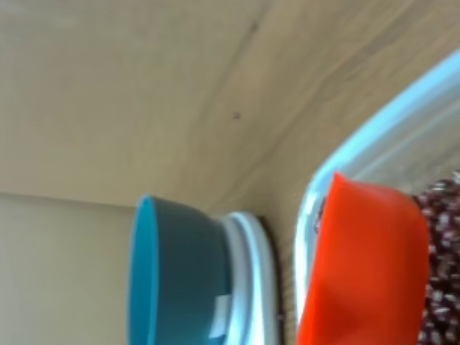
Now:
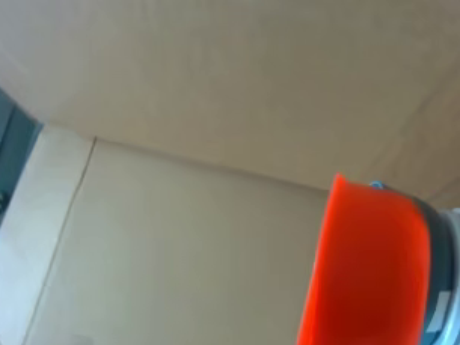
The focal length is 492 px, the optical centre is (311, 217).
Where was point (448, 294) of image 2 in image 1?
[227, 297]
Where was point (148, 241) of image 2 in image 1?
out of view
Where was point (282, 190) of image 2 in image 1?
[72, 210]
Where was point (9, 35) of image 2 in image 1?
out of view
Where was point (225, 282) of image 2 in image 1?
[13, 321]
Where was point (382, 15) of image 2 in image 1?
[142, 23]
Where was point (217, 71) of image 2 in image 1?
out of view
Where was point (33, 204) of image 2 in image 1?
out of view
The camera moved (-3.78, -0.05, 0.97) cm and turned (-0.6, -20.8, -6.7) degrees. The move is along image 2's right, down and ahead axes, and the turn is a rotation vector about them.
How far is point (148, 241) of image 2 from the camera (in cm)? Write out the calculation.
Same point in image 1: out of view, so can't triangulate
Depth by eye: about 117.9 cm
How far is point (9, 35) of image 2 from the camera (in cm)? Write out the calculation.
Same point in image 1: out of view, so can't triangulate
Depth by eye: about 73.3 cm
